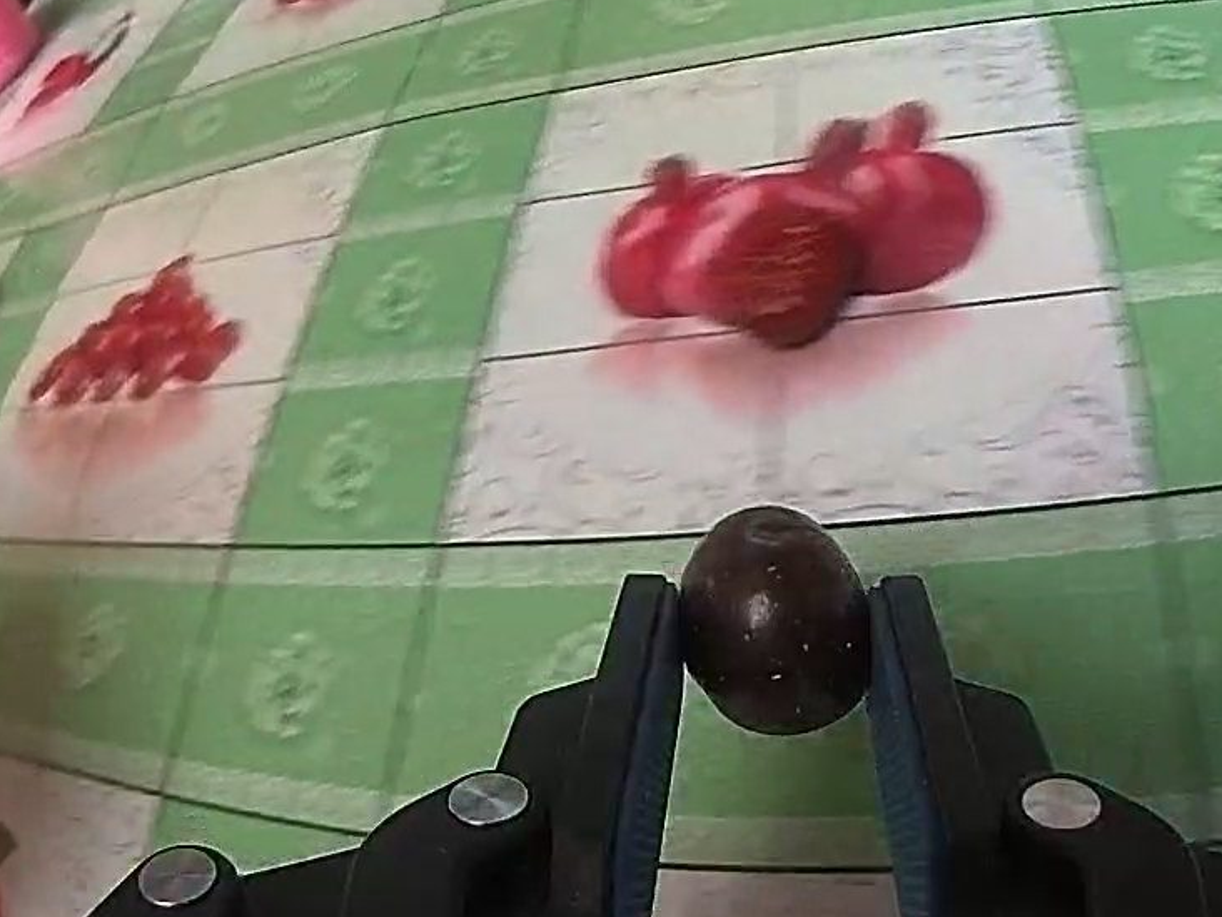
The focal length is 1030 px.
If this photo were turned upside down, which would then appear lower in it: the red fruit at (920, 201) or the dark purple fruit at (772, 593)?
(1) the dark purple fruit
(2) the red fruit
2
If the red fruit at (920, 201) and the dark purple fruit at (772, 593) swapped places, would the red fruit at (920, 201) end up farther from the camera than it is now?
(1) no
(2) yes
1
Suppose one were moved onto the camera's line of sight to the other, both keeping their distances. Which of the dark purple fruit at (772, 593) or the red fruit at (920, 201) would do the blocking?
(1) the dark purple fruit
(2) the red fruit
1
